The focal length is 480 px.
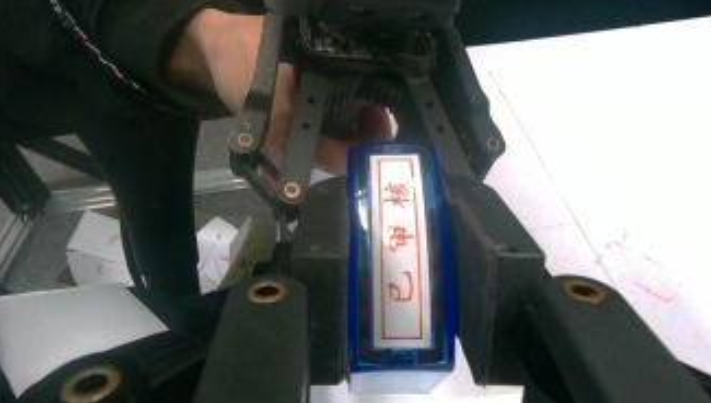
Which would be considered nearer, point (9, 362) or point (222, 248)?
point (9, 362)

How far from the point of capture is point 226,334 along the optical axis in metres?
0.062

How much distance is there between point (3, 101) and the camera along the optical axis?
0.963ft

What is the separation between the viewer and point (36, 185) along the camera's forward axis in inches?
63.02

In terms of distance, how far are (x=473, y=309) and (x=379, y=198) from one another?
0.026 meters

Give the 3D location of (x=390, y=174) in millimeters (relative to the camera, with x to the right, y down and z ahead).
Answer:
(7, -5, 93)

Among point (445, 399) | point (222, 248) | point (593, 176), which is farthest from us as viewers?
point (222, 248)

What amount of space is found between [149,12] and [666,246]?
1.088 ft

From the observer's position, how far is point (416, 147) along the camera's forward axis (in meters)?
0.097

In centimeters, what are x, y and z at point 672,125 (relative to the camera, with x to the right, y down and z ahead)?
(24.9, -5.9, 37.0)

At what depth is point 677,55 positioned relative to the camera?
17.17 inches

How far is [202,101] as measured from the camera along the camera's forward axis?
271 millimetres

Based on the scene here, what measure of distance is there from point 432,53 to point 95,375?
156 millimetres

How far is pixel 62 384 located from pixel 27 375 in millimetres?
264

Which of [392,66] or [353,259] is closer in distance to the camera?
[353,259]

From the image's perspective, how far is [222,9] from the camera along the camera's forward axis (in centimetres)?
25.4

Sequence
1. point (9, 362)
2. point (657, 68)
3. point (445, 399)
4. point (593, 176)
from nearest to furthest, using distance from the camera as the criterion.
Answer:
1. point (445, 399)
2. point (9, 362)
3. point (593, 176)
4. point (657, 68)

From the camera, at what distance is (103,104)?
0.966ft

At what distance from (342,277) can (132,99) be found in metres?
0.256

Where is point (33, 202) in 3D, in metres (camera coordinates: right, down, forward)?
(-1.095, 0.003, 1.596)

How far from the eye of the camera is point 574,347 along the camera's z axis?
0.061 meters

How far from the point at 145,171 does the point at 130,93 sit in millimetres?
145

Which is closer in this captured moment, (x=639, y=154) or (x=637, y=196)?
(x=637, y=196)
